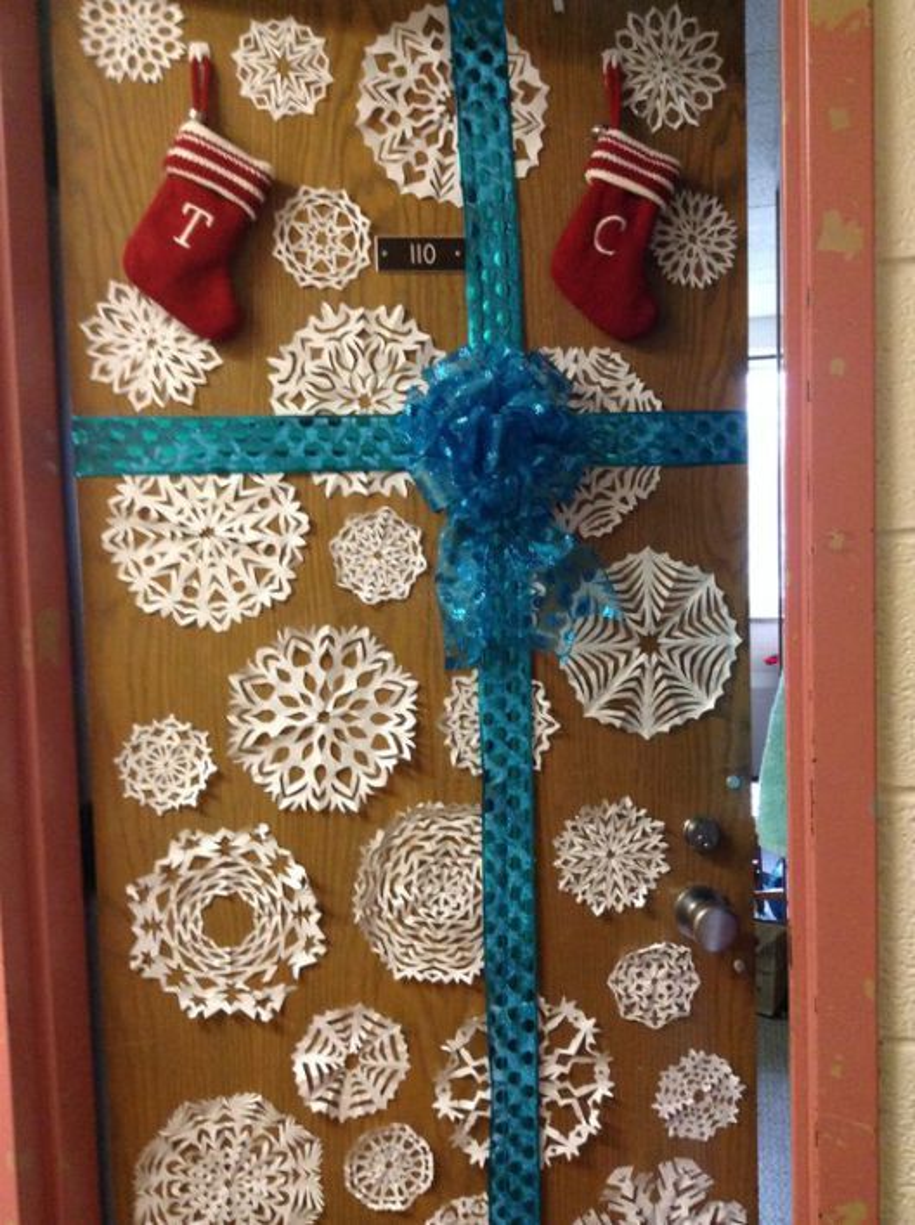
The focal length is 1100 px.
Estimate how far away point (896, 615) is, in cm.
114.7
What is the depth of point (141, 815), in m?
1.46
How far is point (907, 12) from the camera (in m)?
1.12
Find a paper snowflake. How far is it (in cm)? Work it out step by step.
Pixel: (207, 544)
Opposite edges: (103, 541), (304, 550)
Size in the image = √((304 - 103)² + (550 - 541)²) = 201 px
Real size ≈ 26.5 cm
Distance = focal length · real size / size in the image = 1100 · 26.5 / 201 = 145.0 cm
